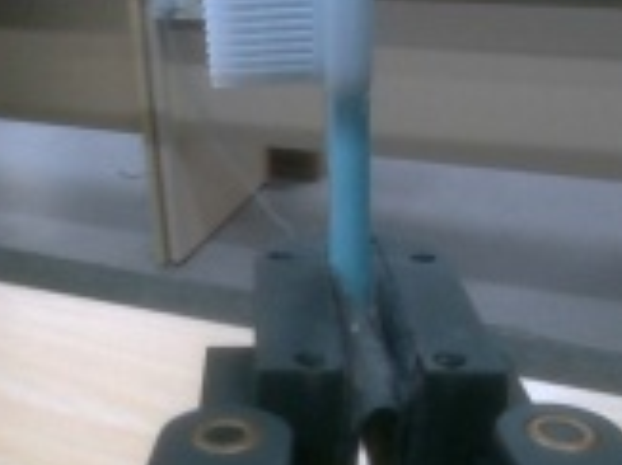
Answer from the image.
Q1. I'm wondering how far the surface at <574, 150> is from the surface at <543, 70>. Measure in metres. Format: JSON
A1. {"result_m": 0.16}

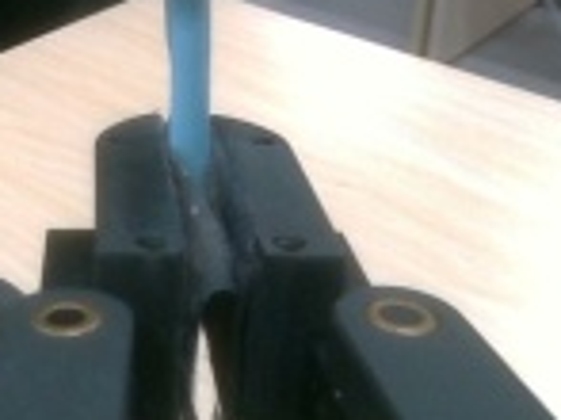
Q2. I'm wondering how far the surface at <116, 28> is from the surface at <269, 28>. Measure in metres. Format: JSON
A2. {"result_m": 0.11}

